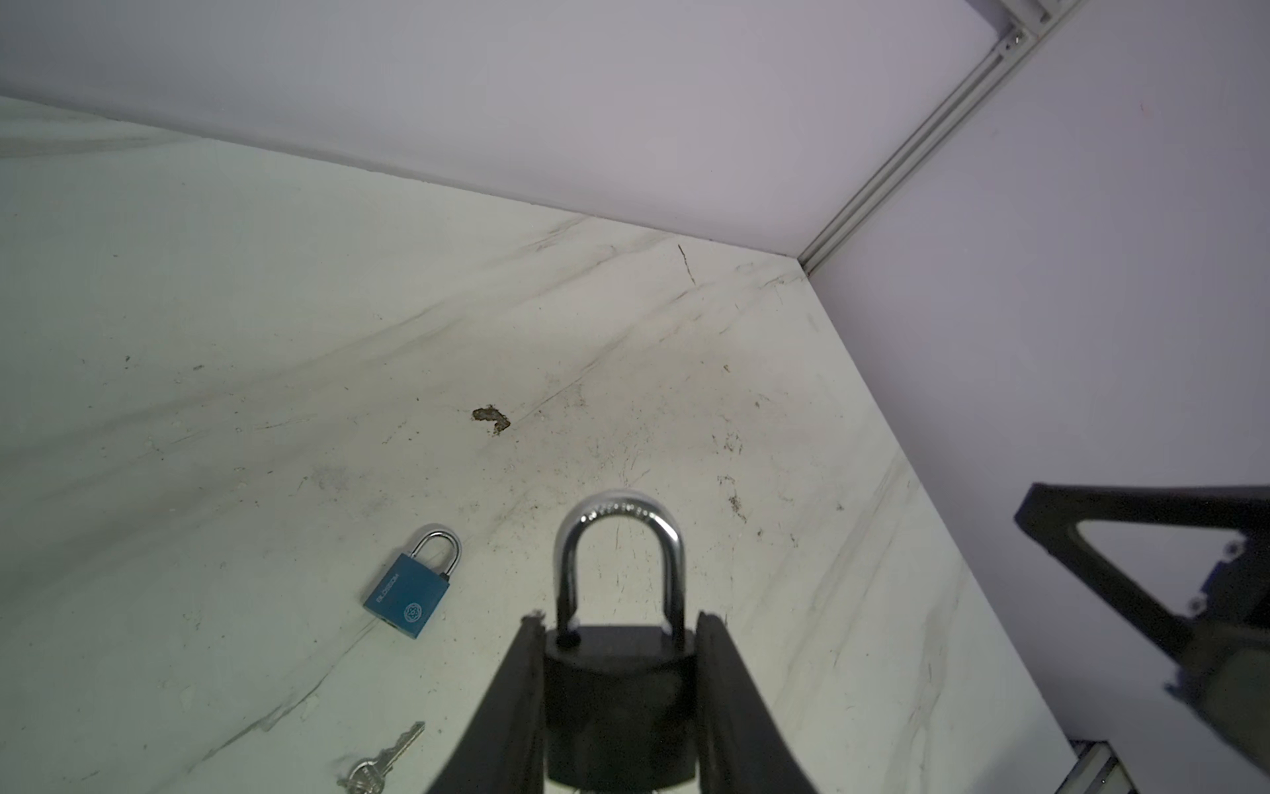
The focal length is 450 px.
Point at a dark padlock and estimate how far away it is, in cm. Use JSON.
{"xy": [619, 673], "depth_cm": 7.8}
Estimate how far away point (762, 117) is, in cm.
56.9
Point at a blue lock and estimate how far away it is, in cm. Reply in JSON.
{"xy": [407, 593], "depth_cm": 28.2}
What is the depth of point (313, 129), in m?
0.443
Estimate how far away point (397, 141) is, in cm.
47.4
